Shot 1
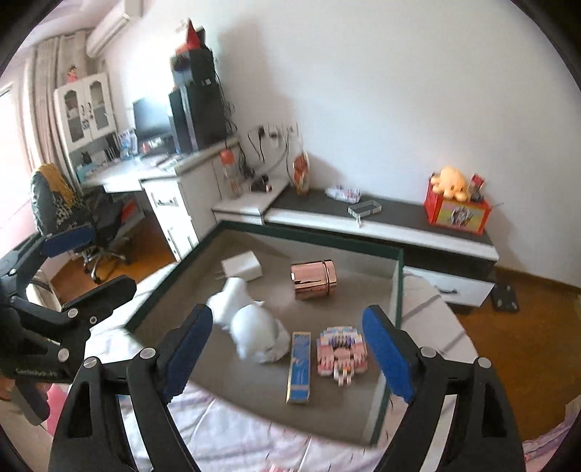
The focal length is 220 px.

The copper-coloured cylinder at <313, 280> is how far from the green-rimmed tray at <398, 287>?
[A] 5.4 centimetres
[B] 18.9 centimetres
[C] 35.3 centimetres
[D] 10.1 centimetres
[D]
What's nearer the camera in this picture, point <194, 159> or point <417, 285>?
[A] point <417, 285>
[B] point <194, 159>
[A]
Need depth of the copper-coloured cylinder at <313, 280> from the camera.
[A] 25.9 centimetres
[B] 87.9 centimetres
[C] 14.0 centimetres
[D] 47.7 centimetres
[A]
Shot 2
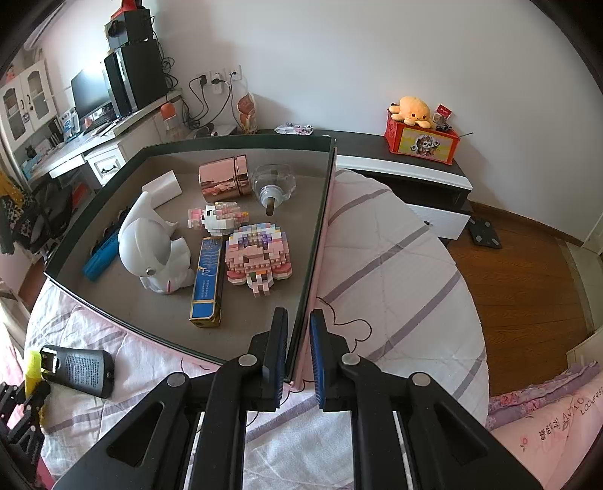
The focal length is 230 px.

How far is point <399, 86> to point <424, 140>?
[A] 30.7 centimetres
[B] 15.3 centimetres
[A]
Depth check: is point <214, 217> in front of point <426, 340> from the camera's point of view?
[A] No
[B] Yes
[A]
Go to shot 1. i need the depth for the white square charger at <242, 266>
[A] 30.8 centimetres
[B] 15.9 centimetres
[A]
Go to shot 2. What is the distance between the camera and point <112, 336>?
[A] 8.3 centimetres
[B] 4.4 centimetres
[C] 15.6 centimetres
[C]
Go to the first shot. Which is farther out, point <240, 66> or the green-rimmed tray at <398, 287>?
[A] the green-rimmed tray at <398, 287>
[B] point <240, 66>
[B]
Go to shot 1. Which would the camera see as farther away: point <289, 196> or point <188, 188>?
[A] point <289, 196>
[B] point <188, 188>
[A]
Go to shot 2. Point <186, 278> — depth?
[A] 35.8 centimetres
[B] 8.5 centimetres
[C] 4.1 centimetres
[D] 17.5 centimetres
[D]
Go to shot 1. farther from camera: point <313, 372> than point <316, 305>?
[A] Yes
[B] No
[B]
